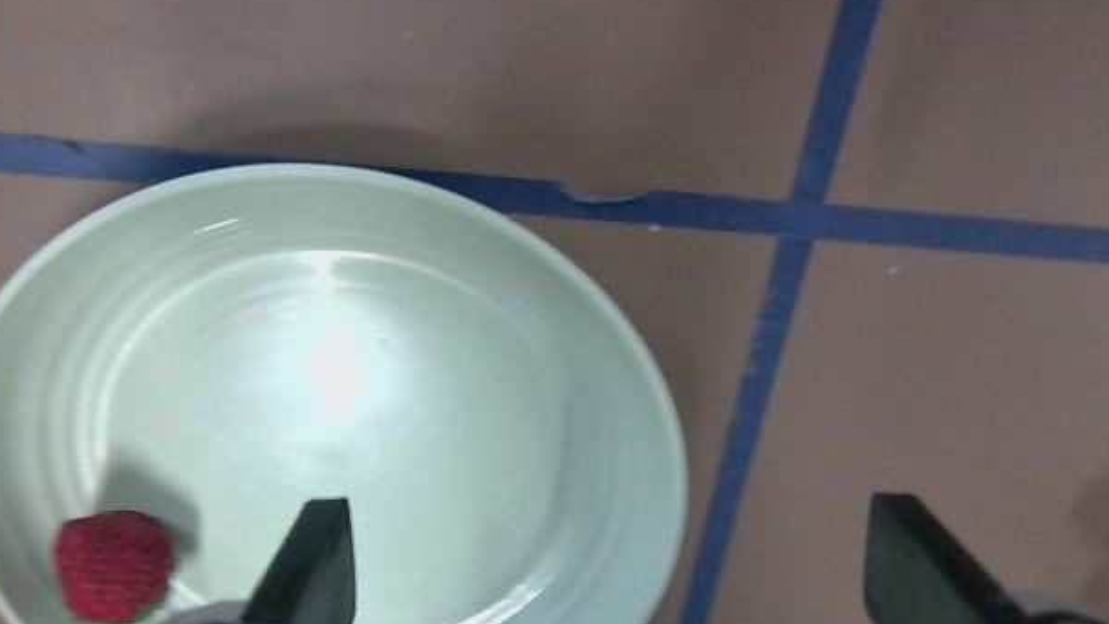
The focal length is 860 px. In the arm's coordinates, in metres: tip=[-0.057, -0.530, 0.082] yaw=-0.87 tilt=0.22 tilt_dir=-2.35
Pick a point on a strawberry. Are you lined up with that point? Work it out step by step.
Strawberry: pixel (114, 557)
Going straight down, the gripper lands at: (589, 349)
Error right in the picture ≈ -0.130 m
Error up in the picture ≈ -0.055 m
Picture right, in the arm's axes = (cos(yaw), sin(yaw)) = (cos(-0.87), sin(-0.87)) = (0.645, -0.764)
Picture up, in the arm's axes = (-sin(yaw), cos(yaw)) = (0.764, 0.645)
Move = error right × picture right + error up × picture up = -0.130 × (0.645, -0.764) + (-0.055) × (0.764, 0.645) = (-0.126, 0.064) m
Target = tip + move = (-0.057, -0.530) + (-0.126, 0.064) = (-0.183, -0.466) m
Length of the move = √((-0.126)² + 0.064²) = 0.141 m
Lined up (within 0.02 m)? 0.141 ≥ 0.02, so no
